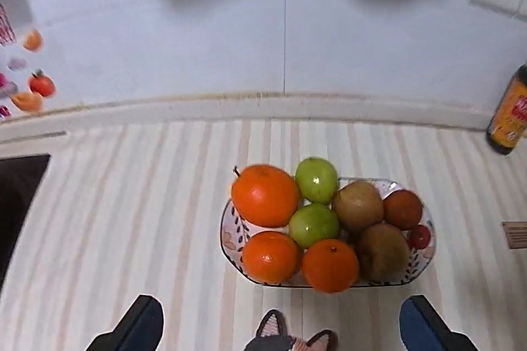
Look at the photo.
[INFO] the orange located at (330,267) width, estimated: 2.4 inches.
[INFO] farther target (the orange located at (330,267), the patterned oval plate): The patterned oval plate.
